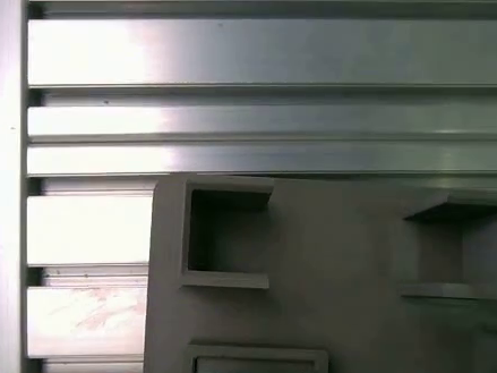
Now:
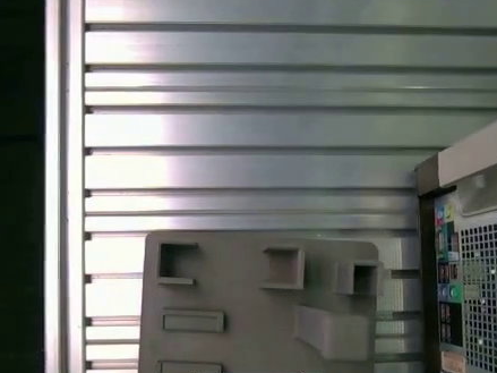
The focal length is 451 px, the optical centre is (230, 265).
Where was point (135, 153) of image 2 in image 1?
[132, 16]
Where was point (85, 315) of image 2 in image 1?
[27, 353]
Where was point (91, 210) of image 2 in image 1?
[39, 131]
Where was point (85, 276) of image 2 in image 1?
[27, 269]
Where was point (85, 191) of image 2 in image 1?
[29, 93]
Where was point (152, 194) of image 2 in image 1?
[167, 99]
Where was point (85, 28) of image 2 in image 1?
out of view
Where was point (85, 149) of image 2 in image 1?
[30, 7]
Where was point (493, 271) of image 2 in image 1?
out of view
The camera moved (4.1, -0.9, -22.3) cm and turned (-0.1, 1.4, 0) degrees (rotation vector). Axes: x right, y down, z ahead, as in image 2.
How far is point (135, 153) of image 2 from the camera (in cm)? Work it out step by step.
In image 1: (132, 16)
Lens distortion: small
Without the rotation = (132, 16) rotated by (0.1, -1.4, 0) degrees = (120, 14)
Parallax in y = 14 − 153 = -139 px
Pixels from centre = 14 − 265 = -251 px
Depth = (focal length × move down − pixels from centre × move ahead) / parallax = (451 × (-0.9) − (-251) × (-22.3)) / (-139) = (-405.9 − 5597.3) / (-139) = -6003.2 / (-139) = 43.2 cm
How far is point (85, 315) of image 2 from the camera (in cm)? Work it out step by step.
In image 1: (27, 353)
Lens distortion: small
Without the rotation = (27, 353) rotated by (0.1, -1.4, 0) degrees = (14, 353)
Parallax in x = 14 − 85 = -71 px
Pixels from centre = 14 − 230 = -216 px
Depth = (focal length × move right − pixels from centre × move ahead) / parallax = (451 × 4.1 − (-216) × (-22.3)) / (-71) = (1849.1 − 4816.8) / (-71) = -2967.7 / (-71) = 41.8 cm
